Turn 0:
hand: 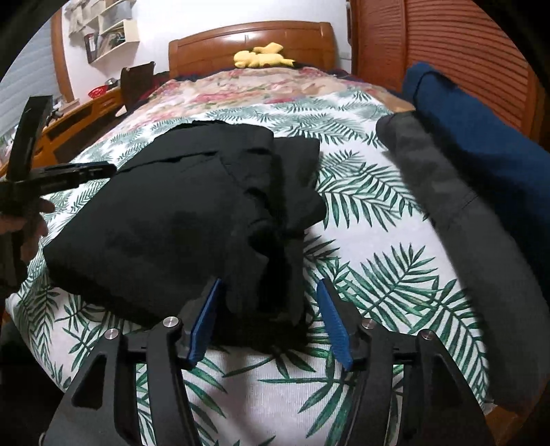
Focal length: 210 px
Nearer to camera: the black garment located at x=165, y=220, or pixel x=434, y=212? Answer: black garment located at x=165, y=220
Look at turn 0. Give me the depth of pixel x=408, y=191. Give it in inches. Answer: 8.6
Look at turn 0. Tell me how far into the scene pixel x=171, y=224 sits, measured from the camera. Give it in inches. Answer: 5.1
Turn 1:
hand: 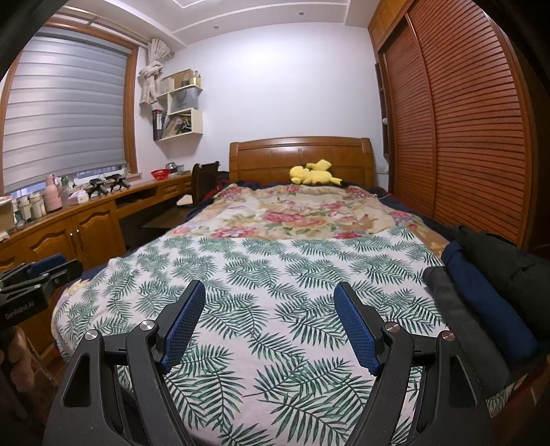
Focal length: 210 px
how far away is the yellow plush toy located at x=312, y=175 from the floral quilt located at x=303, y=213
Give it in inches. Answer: 27.6
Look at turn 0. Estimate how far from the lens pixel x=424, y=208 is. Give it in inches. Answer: 7.5
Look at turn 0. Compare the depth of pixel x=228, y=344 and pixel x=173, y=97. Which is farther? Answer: pixel x=173, y=97
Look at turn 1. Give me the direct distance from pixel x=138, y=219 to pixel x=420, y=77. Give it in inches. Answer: 91.2
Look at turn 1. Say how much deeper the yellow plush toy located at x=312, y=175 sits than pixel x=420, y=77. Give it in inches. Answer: 41.8
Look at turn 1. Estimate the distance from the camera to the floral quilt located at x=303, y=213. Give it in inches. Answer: 51.6
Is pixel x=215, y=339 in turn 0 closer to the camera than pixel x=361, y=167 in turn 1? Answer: Yes
